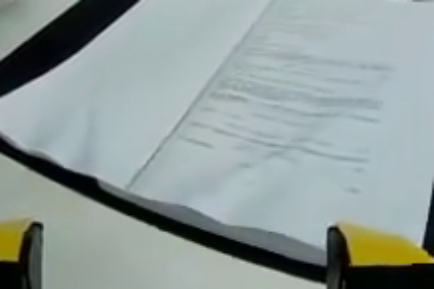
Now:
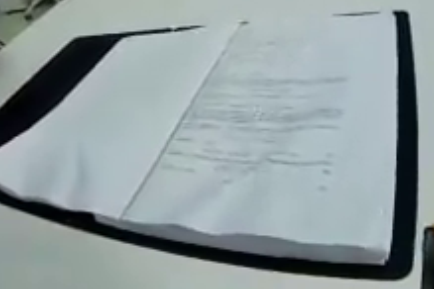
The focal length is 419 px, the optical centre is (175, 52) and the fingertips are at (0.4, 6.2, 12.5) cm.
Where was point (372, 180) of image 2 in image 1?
[407, 186]
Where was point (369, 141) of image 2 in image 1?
[408, 141]
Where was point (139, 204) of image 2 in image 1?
[148, 176]
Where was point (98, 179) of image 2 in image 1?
[107, 141]
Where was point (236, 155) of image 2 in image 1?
[262, 136]
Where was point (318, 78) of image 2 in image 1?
[358, 62]
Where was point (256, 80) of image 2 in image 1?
[292, 54]
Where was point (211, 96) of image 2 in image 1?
[241, 64]
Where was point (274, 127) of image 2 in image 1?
[306, 110]
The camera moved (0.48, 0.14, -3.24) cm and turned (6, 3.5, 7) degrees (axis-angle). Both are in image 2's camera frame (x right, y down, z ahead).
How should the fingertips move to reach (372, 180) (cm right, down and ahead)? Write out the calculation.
Match in image 1: (407, 186)
Lens distortion: too large to triangulate
Depth by eye ≈ 23.9 cm
Right of the camera ≈ 12.6 cm
Down from the camera ≈ 8.2 cm
Offset = (right, down, depth) - fingertips = (12.6, 8.2, 23.9) - (0.4, 6.2, 12.5) = (12.2, 2.0, 11.4) cm
Between the fingers? no
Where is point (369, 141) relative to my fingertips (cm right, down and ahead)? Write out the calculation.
Match in image 1: (408, 141)
Lens distortion: too large to triangulate
Depth by eye ≈ 26.9 cm
Right of the camera ≈ 13.7 cm
Down from the camera ≈ 6.3 cm
Offset = (right, down, depth) - fingertips = (13.7, 6.3, 26.9) - (0.4, 6.2, 12.5) = (13.3, 0.1, 14.4) cm
Between the fingers? no
